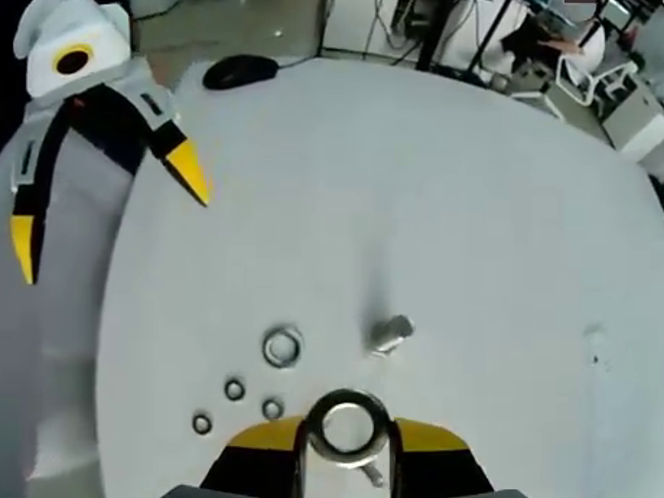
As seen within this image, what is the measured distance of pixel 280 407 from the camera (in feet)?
0.76

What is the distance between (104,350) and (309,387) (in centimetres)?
21.0

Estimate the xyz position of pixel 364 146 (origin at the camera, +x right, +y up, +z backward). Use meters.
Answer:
(0.039, 0.127, -0.363)

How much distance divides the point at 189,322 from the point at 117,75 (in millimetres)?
220

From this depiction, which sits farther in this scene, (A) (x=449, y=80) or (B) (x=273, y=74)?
(A) (x=449, y=80)

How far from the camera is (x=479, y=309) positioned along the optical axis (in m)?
0.29

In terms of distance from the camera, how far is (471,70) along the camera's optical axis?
164.1 cm

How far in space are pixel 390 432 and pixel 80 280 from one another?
336 mm

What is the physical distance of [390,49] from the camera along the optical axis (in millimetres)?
1742

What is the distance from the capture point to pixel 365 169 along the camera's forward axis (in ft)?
1.14

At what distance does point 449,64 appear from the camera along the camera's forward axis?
5.727 ft

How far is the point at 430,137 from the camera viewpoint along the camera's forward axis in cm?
38.7

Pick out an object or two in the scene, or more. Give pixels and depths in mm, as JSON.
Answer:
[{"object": "held washer", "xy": [348, 426], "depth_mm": 230}]

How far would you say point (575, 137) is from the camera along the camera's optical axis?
48.5 cm

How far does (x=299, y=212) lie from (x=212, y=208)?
9.2 centimetres

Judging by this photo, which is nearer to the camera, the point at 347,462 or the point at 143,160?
the point at 347,462

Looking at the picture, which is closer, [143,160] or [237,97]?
[143,160]

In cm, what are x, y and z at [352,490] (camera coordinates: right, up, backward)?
(1.8, -20.6, -20.4)
